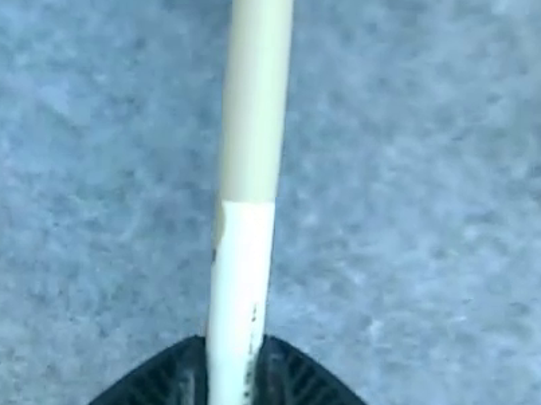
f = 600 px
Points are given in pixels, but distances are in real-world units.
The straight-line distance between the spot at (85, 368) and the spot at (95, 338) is 10 mm.
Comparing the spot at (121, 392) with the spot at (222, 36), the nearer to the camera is the spot at (121, 392).
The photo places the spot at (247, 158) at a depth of 115 mm.
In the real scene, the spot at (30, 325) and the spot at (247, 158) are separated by 83 mm, point to point.
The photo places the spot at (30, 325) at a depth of 157 mm.
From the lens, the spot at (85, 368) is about 160 mm away.
